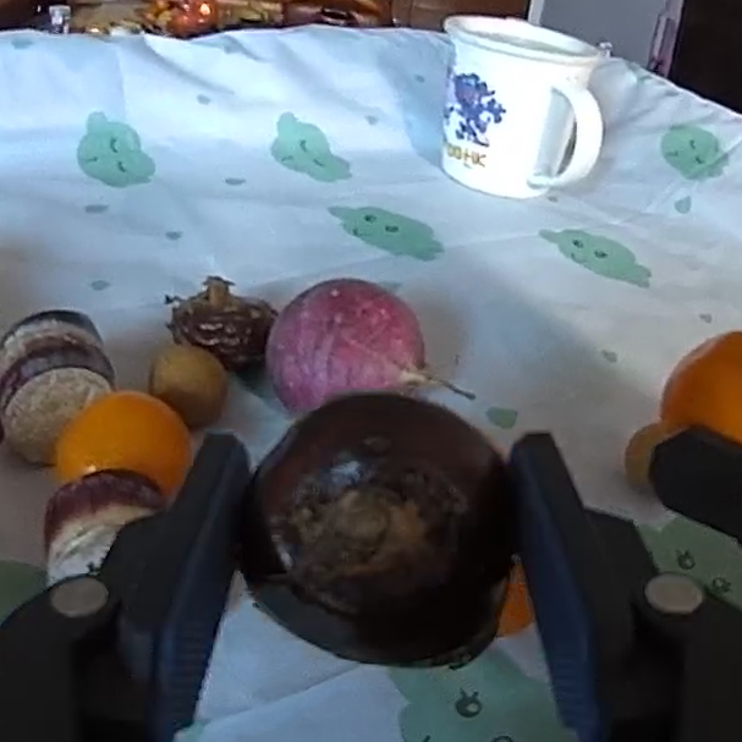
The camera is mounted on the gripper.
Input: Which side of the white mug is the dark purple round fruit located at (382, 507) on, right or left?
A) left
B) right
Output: A)
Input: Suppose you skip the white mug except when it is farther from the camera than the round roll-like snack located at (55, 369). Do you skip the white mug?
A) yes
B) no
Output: B)
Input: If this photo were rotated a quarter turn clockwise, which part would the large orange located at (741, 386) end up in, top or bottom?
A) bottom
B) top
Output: A)
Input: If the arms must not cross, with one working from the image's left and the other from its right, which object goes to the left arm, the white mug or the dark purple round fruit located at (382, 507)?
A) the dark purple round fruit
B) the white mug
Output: A)
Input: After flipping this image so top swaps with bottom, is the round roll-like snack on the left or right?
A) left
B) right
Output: A)
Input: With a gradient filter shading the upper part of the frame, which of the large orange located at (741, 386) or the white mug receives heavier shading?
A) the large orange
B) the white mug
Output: B)
